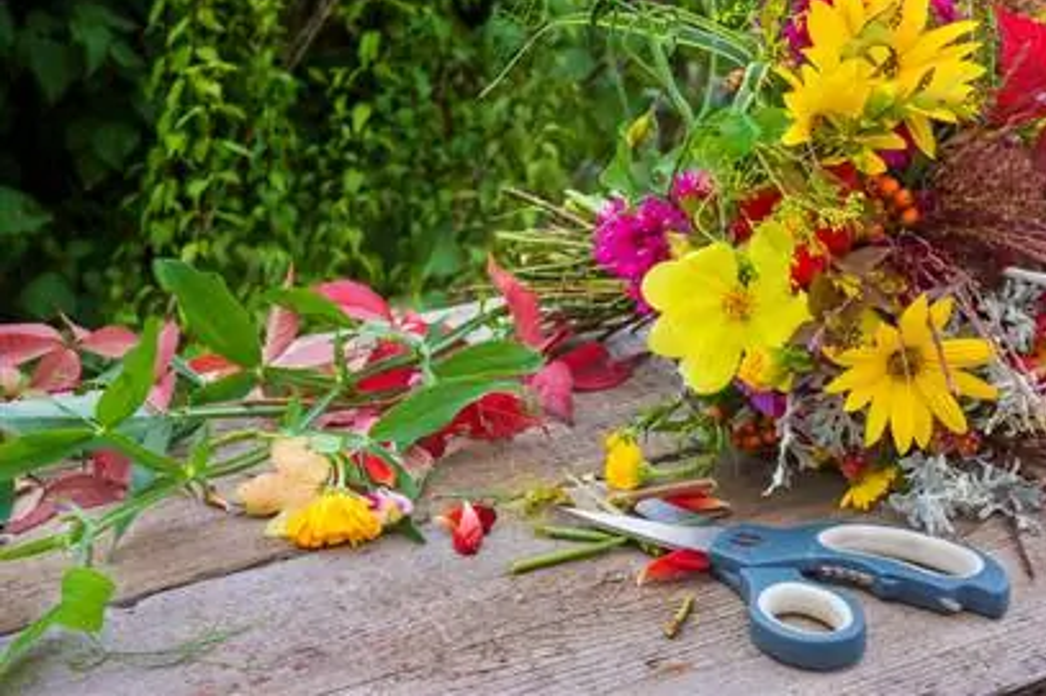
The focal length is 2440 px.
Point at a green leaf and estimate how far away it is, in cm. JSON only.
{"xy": [433, 409], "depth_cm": 116.6}
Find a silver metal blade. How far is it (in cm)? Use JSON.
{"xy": [651, 530], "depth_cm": 114.0}
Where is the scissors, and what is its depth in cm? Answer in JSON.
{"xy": [839, 561], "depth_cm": 111.0}
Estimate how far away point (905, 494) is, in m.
1.179
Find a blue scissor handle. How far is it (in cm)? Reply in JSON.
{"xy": [875, 563], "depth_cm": 110.6}
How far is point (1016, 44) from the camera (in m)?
1.171
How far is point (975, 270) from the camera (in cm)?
119.1
